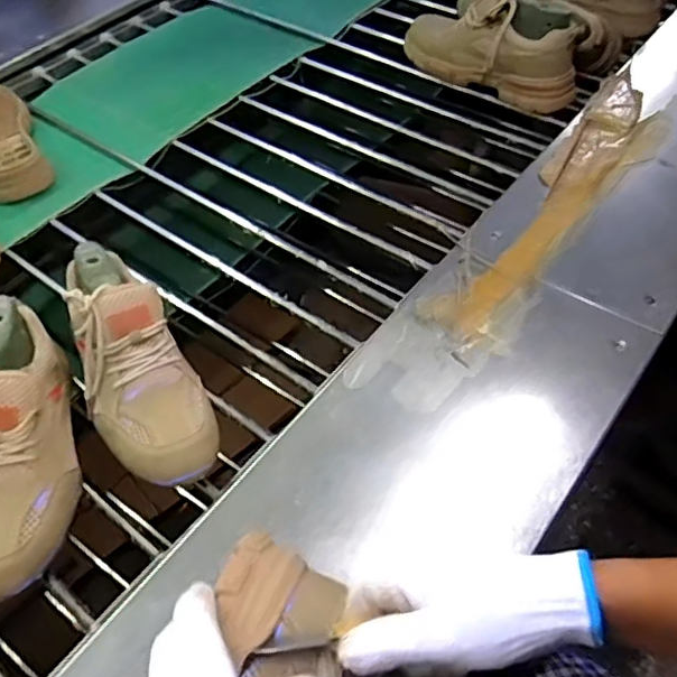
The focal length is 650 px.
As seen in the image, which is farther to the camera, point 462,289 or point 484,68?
point 484,68

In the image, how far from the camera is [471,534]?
1.691 ft

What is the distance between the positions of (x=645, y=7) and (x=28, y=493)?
1.09m

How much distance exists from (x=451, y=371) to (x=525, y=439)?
0.10 m

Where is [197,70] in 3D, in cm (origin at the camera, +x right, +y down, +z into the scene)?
(-23.3, -44.9, 109.7)

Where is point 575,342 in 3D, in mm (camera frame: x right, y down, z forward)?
(234, 4, 627)

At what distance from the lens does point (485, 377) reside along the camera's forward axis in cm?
60.7

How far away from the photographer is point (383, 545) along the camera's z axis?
515 mm

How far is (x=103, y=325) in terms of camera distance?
0.59 m

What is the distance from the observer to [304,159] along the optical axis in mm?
917

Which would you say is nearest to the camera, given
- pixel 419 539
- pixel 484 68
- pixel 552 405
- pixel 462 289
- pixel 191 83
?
pixel 419 539

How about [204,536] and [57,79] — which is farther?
[57,79]

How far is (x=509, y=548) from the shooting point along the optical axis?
1.633 ft

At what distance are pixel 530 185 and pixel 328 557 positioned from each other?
488mm

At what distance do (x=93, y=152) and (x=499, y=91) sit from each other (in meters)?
0.59

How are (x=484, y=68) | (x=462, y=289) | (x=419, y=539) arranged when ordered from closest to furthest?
(x=419, y=539), (x=462, y=289), (x=484, y=68)

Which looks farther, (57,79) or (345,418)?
(57,79)

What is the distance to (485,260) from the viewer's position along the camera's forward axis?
0.70 metres

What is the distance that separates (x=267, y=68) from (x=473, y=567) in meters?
0.87

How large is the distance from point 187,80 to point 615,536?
1154 millimetres

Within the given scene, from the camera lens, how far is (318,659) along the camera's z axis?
40.1cm

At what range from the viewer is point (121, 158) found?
3.015 feet

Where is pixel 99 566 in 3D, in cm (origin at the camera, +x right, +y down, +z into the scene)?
(-31.5, 30.2, 87.0)
